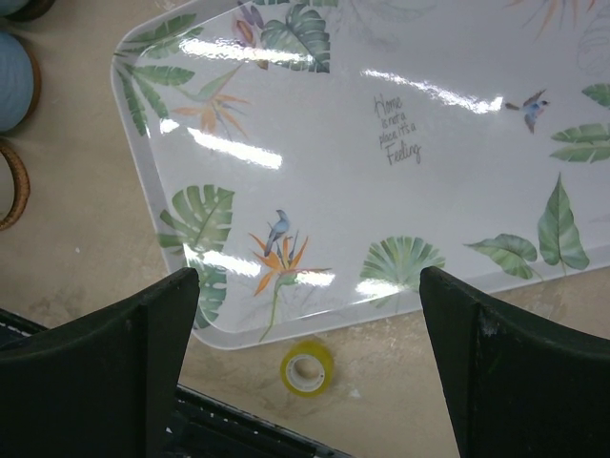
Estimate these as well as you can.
**Tool tip moves 2 centimetres along its heading. Still short of the yellow tape roll at 307,367 afterwards?**
Yes

**How far left or right of the fingertips is the yellow tape roll at 307,367?**
Left by 0.3 centimetres

